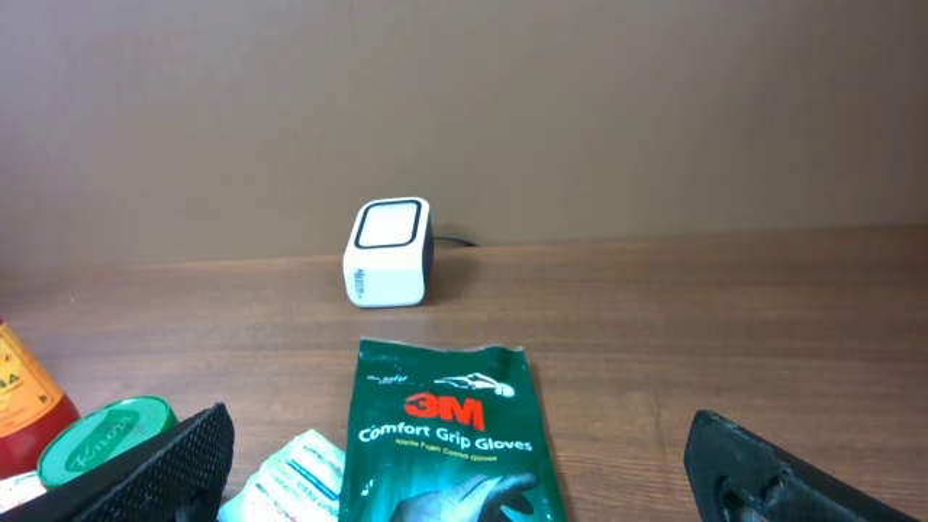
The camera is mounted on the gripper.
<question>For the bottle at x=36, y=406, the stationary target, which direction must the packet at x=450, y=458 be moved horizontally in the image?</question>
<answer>Left.</answer>
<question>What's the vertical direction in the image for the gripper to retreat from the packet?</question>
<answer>Up.</answer>
